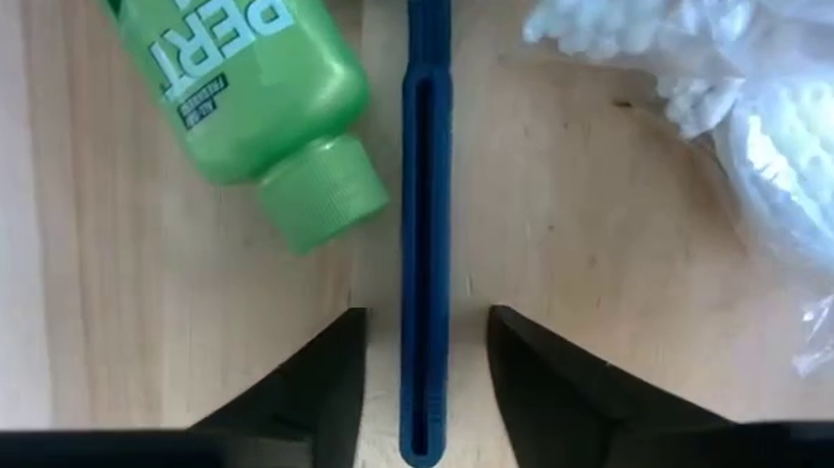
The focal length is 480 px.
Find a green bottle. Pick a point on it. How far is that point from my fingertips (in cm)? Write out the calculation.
Where the fingertips would meet: pixel (437, 334), depth ≈ 10.9 cm
Green bottle: pixel (242, 56), depth ≈ 7.4 cm
Ahead = object depth - fingertip depth = 7.4 - 10.9 = -3.5 cm
Right of the fingertips ≈ -3.4 cm
Down from the fingertips ≈ -4.9 cm
Distance = sqrt(ahead^2 + right^2 + down^2) = sqrt((-3.5)^2 + (-3.4)^2 + (-4.9)^2) = 6.9 cm
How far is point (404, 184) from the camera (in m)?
0.097
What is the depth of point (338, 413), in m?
0.073
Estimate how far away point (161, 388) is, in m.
0.107
